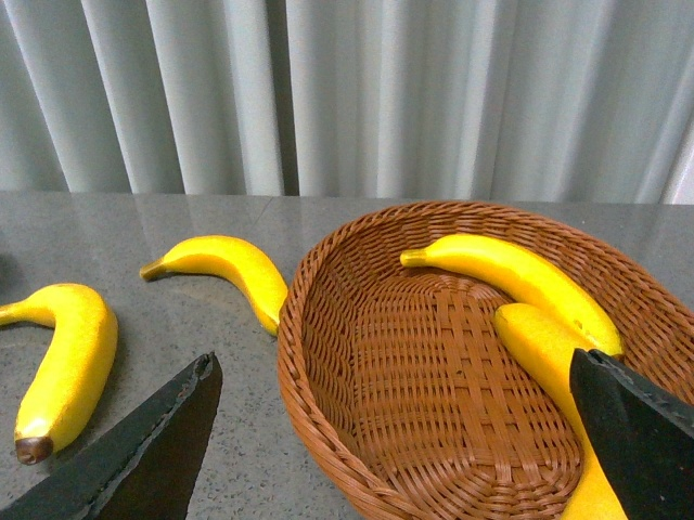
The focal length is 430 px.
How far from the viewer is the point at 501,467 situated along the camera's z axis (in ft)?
0.768

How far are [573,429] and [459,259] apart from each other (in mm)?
169

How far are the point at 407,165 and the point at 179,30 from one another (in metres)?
0.344

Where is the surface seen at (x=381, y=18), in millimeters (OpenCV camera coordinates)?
(41, -304, 528)

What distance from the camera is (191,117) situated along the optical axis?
0.594m

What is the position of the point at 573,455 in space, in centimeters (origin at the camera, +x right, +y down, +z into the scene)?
(12.4, 10.5, 23.6)

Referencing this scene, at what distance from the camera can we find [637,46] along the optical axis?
0.531 meters

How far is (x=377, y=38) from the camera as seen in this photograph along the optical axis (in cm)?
54.1

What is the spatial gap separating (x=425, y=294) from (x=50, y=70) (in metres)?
0.572

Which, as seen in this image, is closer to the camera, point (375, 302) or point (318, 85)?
point (375, 302)

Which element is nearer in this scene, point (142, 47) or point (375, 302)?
point (375, 302)

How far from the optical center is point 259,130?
0.593 meters

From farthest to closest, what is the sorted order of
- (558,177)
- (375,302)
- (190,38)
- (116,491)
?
1. (558,177)
2. (190,38)
3. (375,302)
4. (116,491)

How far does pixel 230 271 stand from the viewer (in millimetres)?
391

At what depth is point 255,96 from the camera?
57.4cm

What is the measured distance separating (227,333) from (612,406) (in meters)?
0.307

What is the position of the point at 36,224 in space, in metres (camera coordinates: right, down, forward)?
(-0.397, -0.052, 0.545)

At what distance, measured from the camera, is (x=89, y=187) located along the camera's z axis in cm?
65.4

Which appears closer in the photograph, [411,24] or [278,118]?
[411,24]

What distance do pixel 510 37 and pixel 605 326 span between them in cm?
40.4

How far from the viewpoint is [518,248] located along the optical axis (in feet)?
1.212

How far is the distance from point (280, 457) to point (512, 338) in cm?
16.9

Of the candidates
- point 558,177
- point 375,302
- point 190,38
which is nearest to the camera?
point 375,302
